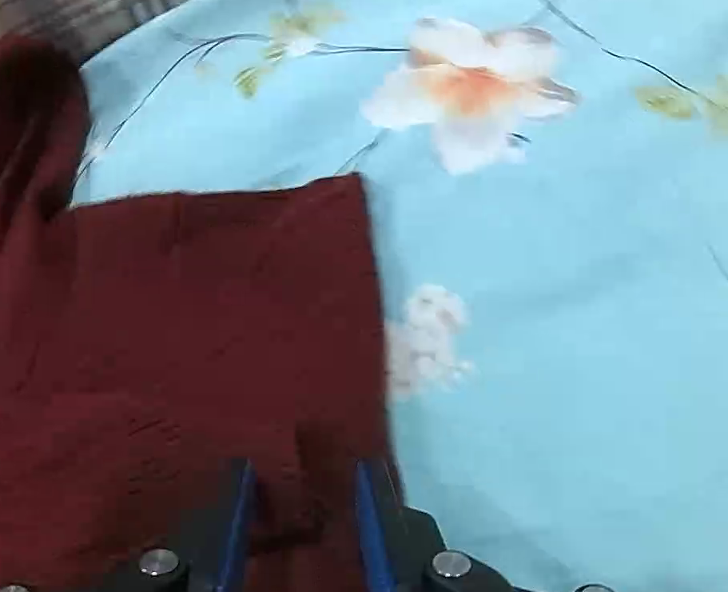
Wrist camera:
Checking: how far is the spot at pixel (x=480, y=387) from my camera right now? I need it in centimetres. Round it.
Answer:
15 centimetres
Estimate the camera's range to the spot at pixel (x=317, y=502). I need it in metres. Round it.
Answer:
0.14 metres
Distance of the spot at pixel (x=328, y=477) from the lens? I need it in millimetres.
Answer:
142 millimetres
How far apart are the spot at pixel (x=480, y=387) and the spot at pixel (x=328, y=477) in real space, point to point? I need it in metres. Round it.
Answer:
0.05 metres
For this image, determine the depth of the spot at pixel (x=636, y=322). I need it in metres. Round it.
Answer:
0.14 metres
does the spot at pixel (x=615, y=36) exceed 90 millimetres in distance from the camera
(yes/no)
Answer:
yes
